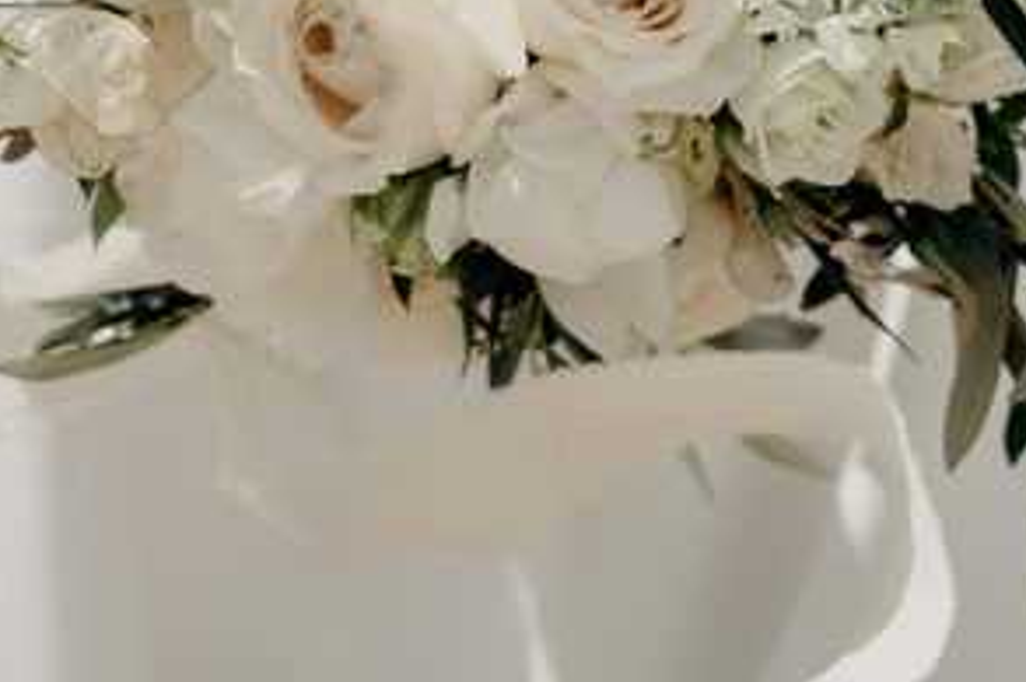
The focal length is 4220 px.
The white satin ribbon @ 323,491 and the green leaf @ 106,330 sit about 0.074 metres from each other.
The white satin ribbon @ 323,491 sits 1.073 metres from the camera.
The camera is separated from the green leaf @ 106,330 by 1.098 metres.
